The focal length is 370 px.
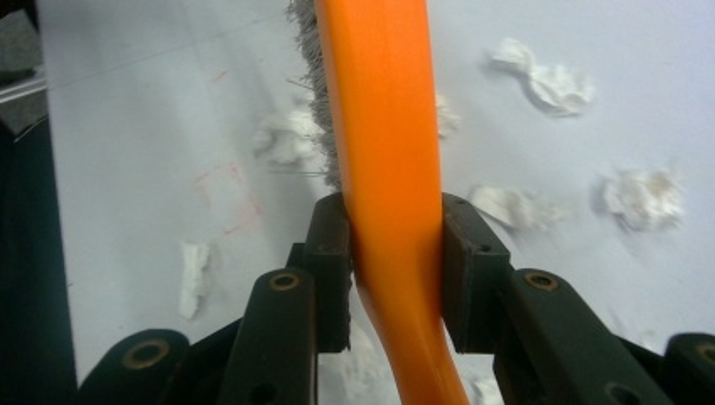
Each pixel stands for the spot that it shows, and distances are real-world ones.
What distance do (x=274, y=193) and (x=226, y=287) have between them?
6.1 cm

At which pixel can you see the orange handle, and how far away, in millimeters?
(383, 127), 81 millimeters

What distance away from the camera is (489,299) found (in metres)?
0.076

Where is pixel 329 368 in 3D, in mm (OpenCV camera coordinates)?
(-14, 84, 184)

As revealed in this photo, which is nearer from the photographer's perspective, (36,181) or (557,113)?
(557,113)

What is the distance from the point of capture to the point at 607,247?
8.05 inches

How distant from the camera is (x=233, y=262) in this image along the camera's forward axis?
20.7 centimetres

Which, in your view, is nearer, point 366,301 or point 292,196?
point 366,301

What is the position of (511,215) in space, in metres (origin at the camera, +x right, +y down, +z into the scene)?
(0.088, 0.007, 0.208)

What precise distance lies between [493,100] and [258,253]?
0.592 ft

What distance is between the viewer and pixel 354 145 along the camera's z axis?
0.082 meters

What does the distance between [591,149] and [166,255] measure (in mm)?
265

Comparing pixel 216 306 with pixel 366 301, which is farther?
pixel 216 306

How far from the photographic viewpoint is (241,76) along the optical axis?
0.850ft

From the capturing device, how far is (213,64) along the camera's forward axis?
0.264m

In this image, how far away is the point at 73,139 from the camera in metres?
0.242

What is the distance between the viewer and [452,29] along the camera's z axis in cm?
27.1

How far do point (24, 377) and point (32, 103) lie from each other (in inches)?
47.75
